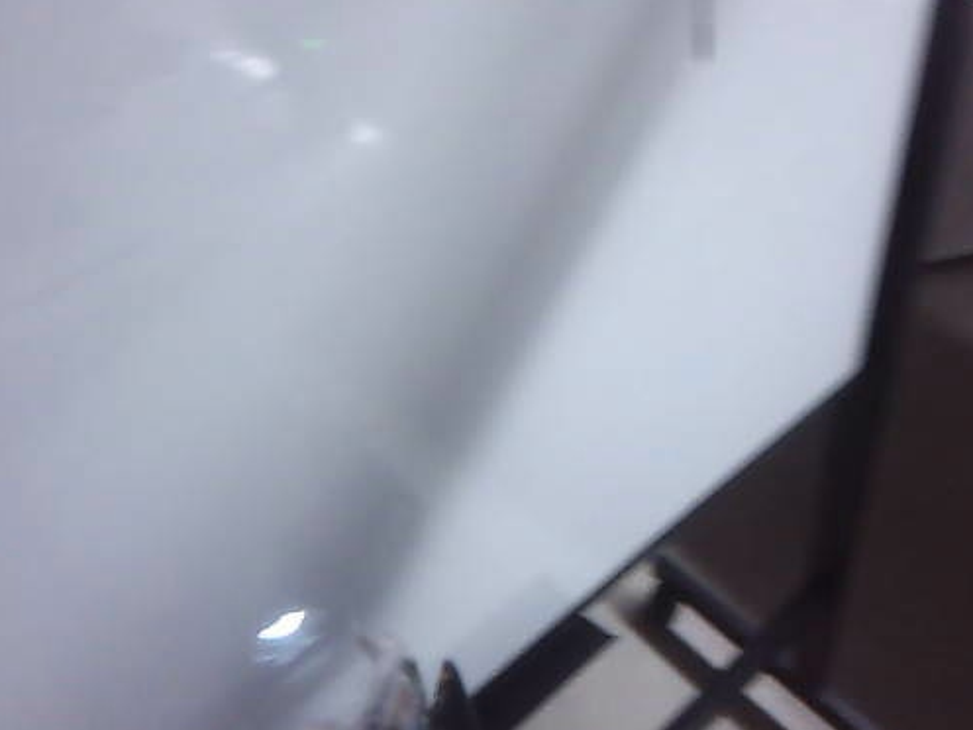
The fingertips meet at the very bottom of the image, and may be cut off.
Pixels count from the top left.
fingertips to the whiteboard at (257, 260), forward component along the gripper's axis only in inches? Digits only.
8.9
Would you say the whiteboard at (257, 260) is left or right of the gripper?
left
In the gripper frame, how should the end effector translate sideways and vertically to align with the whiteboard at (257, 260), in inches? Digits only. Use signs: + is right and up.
-3.2, -1.9
